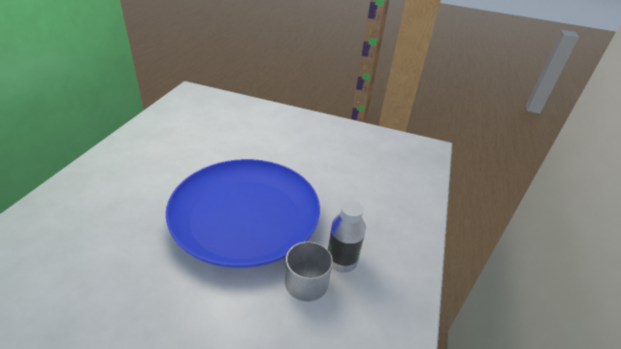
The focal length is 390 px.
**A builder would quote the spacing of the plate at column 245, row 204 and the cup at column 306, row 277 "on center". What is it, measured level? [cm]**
15.6

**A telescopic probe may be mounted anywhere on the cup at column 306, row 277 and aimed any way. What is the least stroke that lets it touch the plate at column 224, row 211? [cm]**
0.5

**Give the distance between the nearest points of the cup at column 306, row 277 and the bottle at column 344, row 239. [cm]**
1.4

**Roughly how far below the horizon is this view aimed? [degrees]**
39

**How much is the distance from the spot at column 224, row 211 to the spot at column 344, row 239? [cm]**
22.1

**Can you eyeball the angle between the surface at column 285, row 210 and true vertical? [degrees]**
90

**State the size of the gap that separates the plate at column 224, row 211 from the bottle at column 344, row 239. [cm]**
2.8

